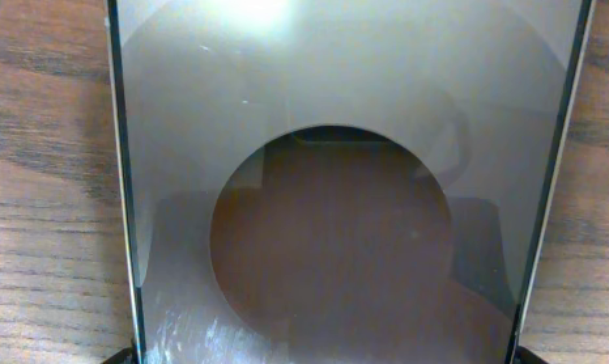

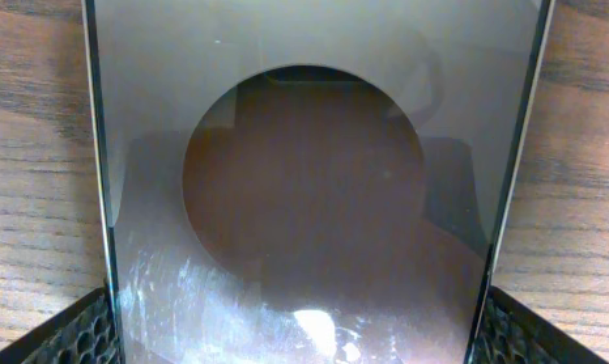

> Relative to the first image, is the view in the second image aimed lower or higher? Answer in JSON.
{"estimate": "lower"}
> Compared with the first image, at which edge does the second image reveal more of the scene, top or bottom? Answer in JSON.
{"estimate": "bottom"}
